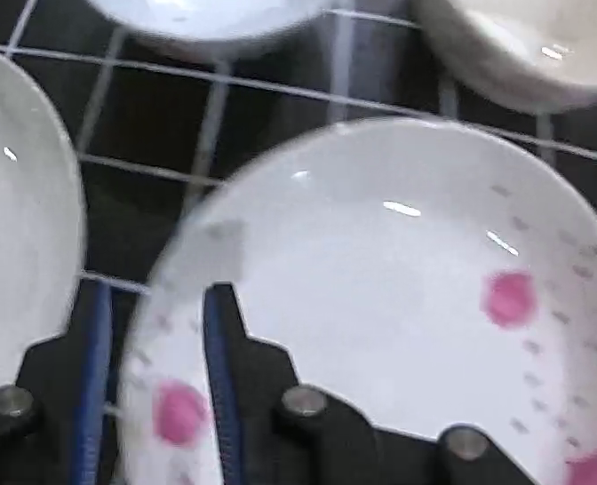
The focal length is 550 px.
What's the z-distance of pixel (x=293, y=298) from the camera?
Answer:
About 0.20 meters from the camera.
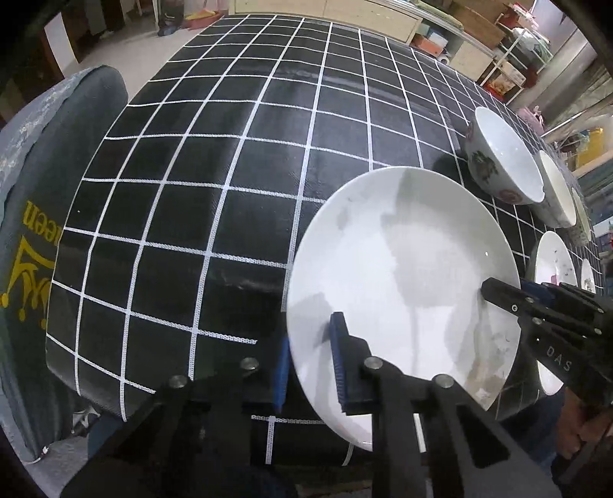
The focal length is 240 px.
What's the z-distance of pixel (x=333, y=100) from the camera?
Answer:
About 0.19 meters from the camera.
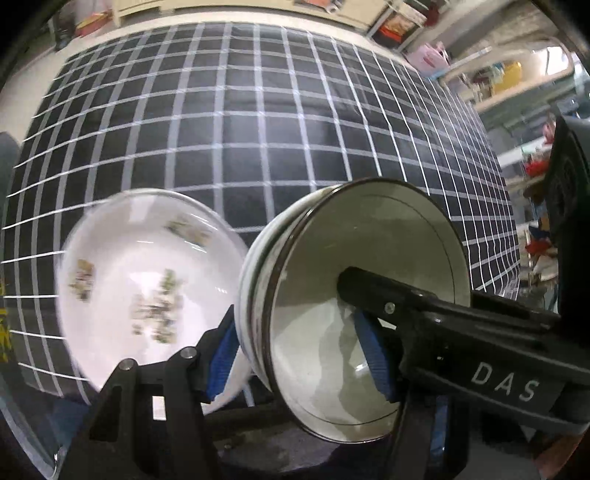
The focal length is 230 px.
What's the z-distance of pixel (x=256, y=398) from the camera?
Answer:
About 0.16 meters from the camera.
